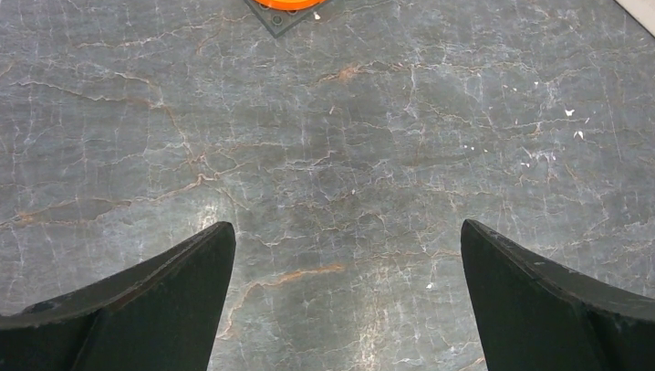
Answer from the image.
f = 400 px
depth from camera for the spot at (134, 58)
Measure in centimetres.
approximately 31.7 centimetres

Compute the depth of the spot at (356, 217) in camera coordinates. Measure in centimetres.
approximately 33.6 centimetres

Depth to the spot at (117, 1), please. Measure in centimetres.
approximately 31.9 centimetres

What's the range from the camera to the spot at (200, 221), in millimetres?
approximately 316 millimetres

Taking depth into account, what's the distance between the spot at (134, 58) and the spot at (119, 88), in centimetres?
approximately 2.7 centimetres

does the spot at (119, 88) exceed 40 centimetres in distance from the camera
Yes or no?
no

